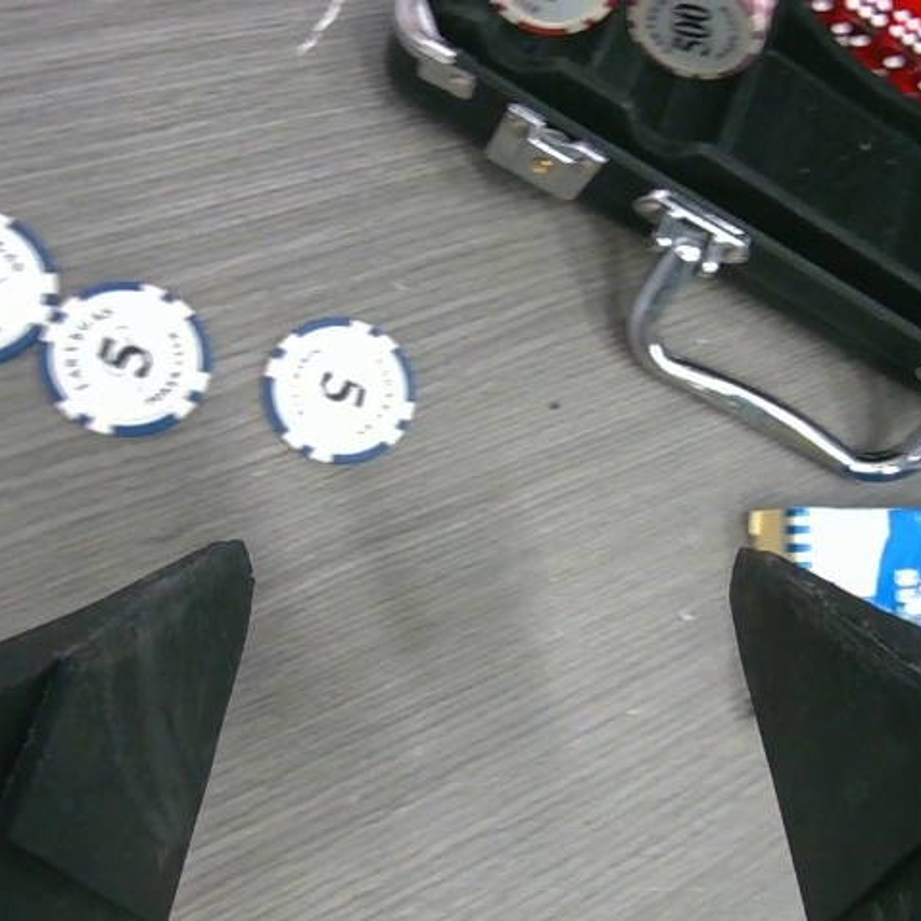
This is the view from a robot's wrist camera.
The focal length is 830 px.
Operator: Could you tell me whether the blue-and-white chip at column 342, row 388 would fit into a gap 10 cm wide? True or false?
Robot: True
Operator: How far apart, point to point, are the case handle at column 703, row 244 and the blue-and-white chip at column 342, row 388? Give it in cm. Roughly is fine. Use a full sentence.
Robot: Going straight from the case handle at column 703, row 244 to the blue-and-white chip at column 342, row 388 covers 11 cm.
